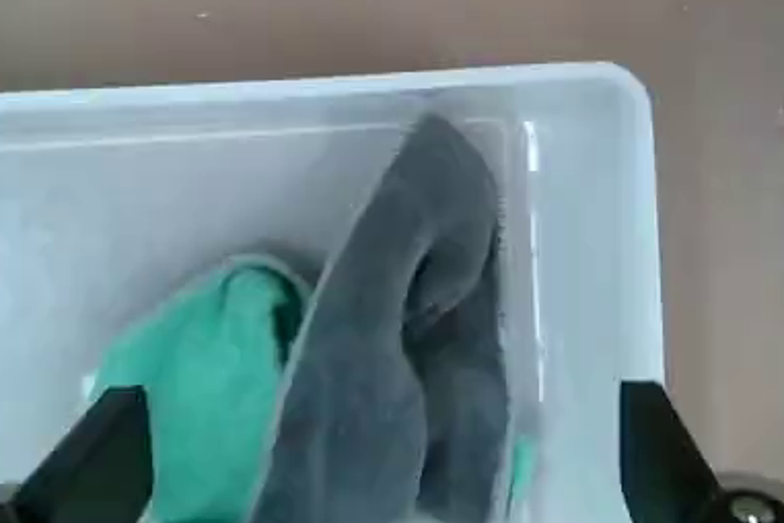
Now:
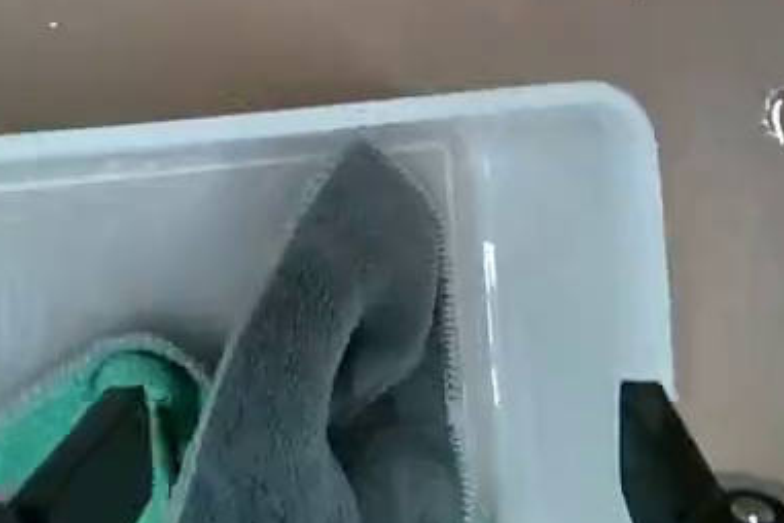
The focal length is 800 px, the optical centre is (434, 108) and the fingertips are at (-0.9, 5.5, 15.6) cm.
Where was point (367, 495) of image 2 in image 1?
[431, 389]
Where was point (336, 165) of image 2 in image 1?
[414, 129]
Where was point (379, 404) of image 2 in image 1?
[442, 322]
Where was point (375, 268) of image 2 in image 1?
[442, 210]
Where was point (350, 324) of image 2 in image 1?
[421, 249]
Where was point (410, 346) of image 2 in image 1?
[468, 275]
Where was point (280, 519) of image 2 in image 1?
[363, 394]
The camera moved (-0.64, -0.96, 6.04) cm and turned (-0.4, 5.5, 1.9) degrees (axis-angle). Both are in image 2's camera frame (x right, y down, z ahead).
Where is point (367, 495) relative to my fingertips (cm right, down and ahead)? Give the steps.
Same point in image 1: (431, 389)
Lens distortion: small
Without the rotation = (431, 389) rotated by (0.4, -5.5, -1.9) degrees = (363, 385)
Shift in y = 385 - 495 = -110 px
Pixels from centre = 385 - 108 = 277 px
Depth = (focal length · move down - pixels from centre · move ahead) / shift = (800 · (-0.96) - 277 · 6.04) / (-110) = (-768 - 1673.08) / (-110) = -2441.08 / (-110) = 22.2 cm
Right of the camera = (x - centre x) · depth / focal length = (367 - 434) · 22.2 / 800 = -1.9 cm
Down from the camera = (y - centre y) · depth / focal length = (495 - 108) · 22.2 / 800 = 10.7 cm
Offset = (right, down, depth) - fingertips = (-1.9, 10.7, 22.2) - (-0.9, 5.5, 15.6) = (-1.0, 5.2, 6.6) cm
Would closing now pinch that exact spot? no
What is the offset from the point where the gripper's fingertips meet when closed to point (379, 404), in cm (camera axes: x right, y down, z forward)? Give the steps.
Same point in image 1: (442, 322)
Lens distortion: small
Without the rotation = (442, 322) rotated by (0.4, -5.5, -1.9) degrees = (372, 318)
Shift in y = 318 - 404 = -86 px
Pixels from centre = 318 - 108 = 210 px
Depth = (focal length · move down - pixels from centre · move ahead) / shift = (800 · (-0.96) - 210 · 6.04) / (-86) = (-768 - 1268.4) / (-86) = -2036.4 / (-86) = 23.7 cm
Right of the camera = (x - centre x) · depth / focal length = (379 - 434) · 23.7 / 800 = -1.6 cm
Down from the camera = (y - centre y) · depth / focal length = (404 - 108) · 23.7 / 800 = 8.8 cm
Offset = (right, down, depth) - fingertips = (-1.6, 8.8, 23.7) - (-0.9, 5.5, 15.6) = (-0.7, 3.3, 8.1) cm
Would closing now pinch that exact spot? no
